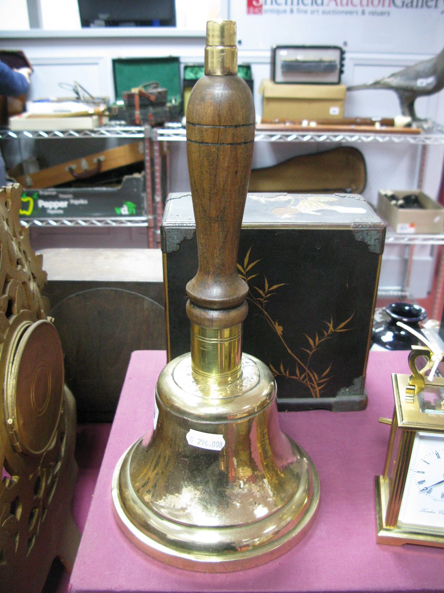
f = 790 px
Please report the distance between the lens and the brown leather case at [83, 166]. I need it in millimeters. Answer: 1250
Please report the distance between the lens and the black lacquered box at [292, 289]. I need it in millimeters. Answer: 624
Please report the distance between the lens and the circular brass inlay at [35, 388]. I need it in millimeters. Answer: 576
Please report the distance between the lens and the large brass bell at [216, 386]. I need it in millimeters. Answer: 527
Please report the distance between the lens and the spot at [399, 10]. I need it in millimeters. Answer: 1319
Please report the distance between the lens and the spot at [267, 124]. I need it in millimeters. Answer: 1204
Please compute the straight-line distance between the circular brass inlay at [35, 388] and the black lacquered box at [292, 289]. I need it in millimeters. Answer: 210
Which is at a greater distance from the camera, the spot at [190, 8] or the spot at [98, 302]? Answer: spot at [190, 8]
